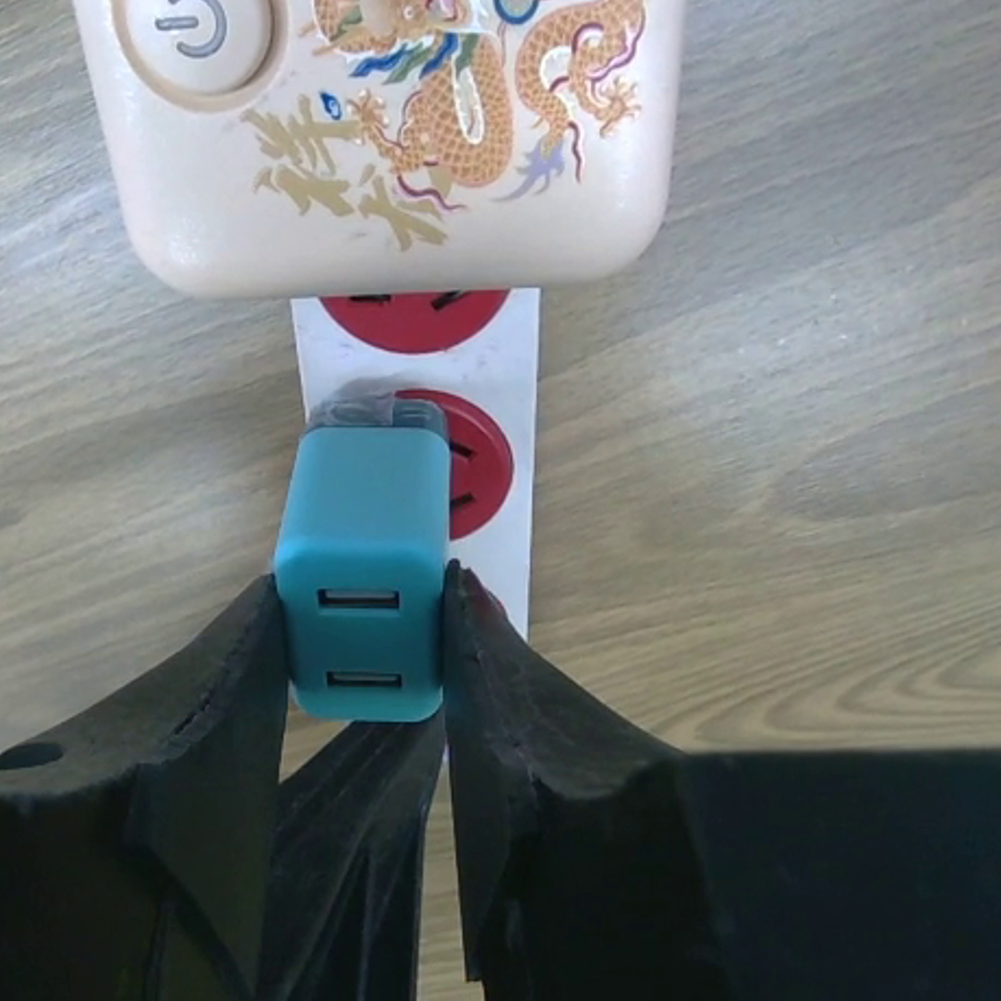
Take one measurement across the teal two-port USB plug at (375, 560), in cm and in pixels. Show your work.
Physical size ≈ 2.6 cm
Edge pixels: (273, 560), (445, 560)
Apparent size = 445 - 273 = 172 px
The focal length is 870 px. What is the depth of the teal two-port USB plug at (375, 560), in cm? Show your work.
Distance from the camera = focal length × physical size / apparent size = 870 × 2.6 / 172 = 13.2 cm
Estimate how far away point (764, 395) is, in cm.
20.5
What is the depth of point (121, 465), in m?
0.23
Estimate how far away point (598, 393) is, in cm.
20.9
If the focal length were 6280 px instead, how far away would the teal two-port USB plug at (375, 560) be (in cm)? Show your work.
Distance from the camera = focal length × physical size / apparent size = 6280 × 2.6 / 172 = 94.9 cm
